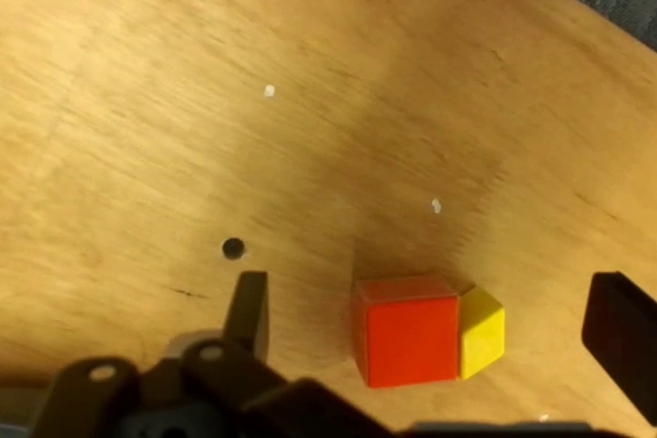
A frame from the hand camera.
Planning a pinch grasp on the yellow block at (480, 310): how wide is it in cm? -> 1.8 cm
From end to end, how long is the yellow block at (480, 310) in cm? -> 3.4 cm
